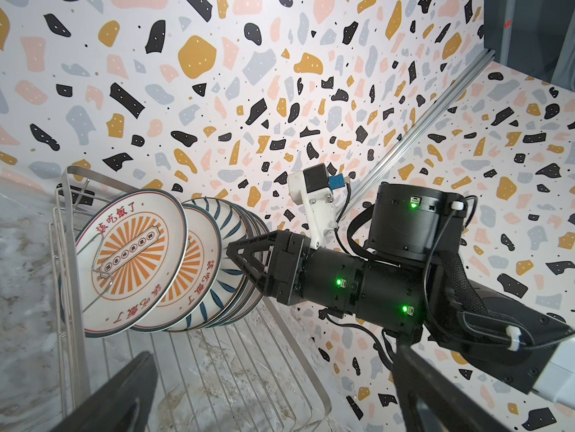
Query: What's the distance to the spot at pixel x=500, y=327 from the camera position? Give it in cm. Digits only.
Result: 18.8
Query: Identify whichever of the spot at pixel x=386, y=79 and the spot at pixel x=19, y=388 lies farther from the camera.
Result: spot at pixel x=386, y=79
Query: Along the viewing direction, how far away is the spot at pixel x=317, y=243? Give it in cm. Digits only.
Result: 26.4
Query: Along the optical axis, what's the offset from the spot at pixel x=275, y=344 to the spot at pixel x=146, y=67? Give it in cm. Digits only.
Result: -17.1
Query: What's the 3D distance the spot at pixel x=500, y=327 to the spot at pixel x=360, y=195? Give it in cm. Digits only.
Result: 71.9
